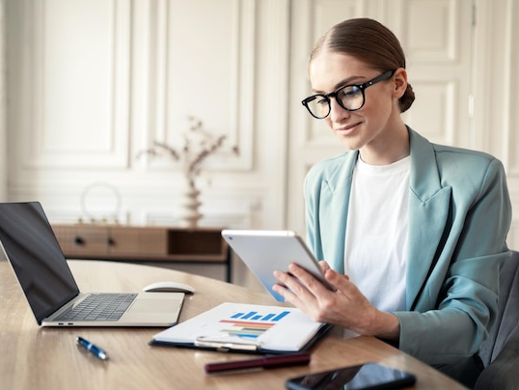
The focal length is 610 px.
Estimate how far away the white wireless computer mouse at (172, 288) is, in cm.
149.1
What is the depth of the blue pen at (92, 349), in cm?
95.0
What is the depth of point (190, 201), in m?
3.590
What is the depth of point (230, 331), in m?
1.026
